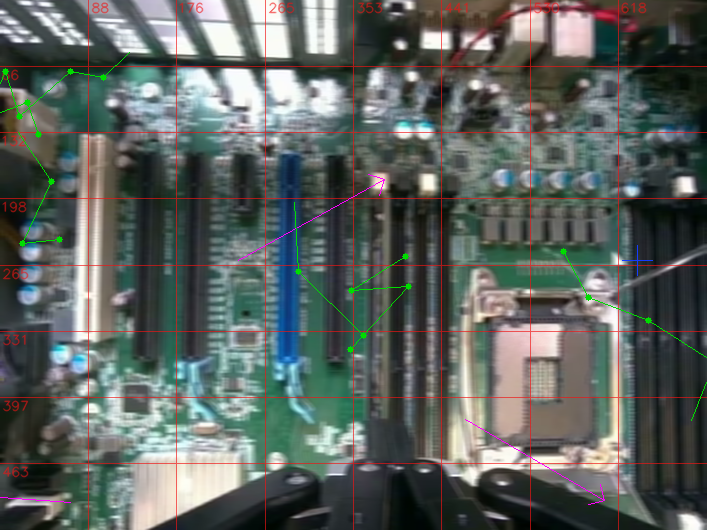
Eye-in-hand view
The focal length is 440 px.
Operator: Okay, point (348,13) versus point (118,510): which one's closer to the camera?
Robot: point (348,13)
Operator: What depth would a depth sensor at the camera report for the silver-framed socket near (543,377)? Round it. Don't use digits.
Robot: twenty centimetres
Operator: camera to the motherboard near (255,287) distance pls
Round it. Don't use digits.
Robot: twenty centimetres
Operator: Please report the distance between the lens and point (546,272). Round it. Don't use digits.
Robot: twenty-one centimetres
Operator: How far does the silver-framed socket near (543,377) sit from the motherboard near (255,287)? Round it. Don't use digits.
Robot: fourteen centimetres
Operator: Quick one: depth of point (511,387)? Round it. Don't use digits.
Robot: twenty centimetres
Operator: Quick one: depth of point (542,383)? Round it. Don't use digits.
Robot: twenty centimetres
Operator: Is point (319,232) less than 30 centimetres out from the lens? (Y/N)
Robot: Y
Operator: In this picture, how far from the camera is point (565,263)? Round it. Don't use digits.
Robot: twenty-one centimetres
